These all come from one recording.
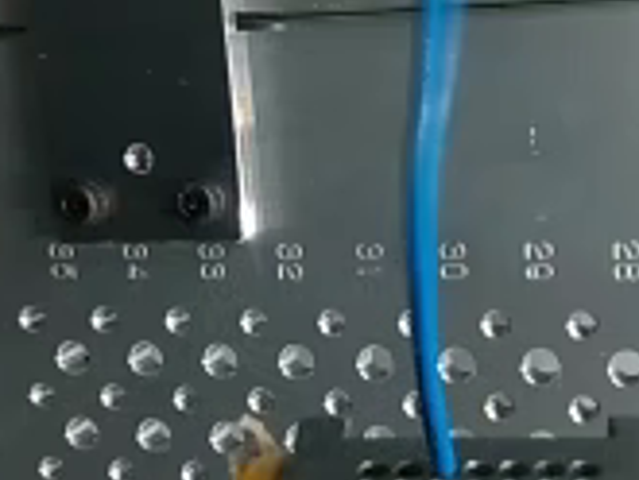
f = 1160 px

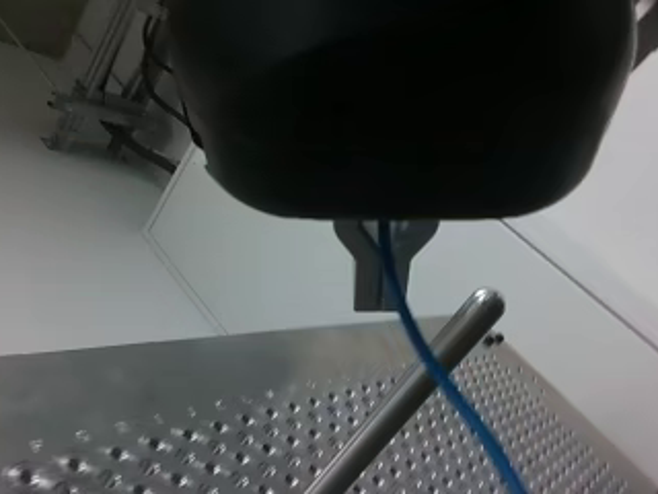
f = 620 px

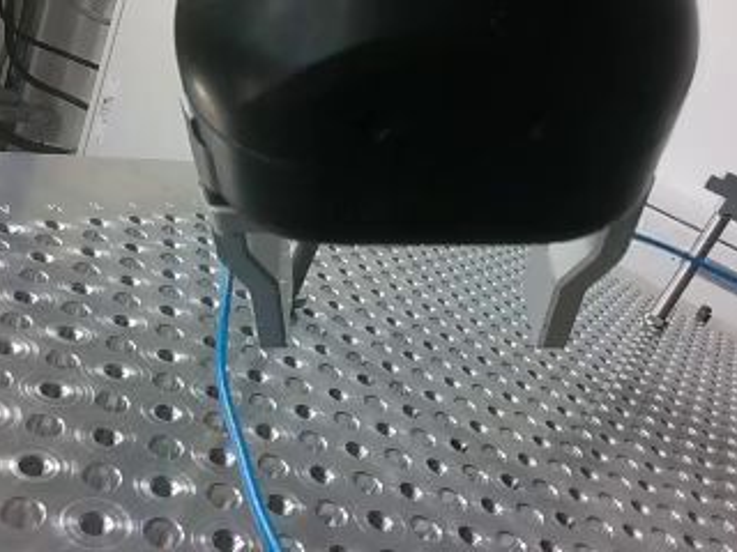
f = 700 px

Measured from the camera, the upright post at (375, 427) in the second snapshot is 22.2 centimeters away.
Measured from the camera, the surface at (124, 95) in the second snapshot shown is 196.7 centimeters away.
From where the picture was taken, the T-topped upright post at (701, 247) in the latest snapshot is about 49.1 centimeters away.
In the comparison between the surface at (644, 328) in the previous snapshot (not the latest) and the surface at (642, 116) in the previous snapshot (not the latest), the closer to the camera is the surface at (644, 328) in the previous snapshot (not the latest).
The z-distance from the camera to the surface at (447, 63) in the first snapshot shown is 25.9 centimeters.
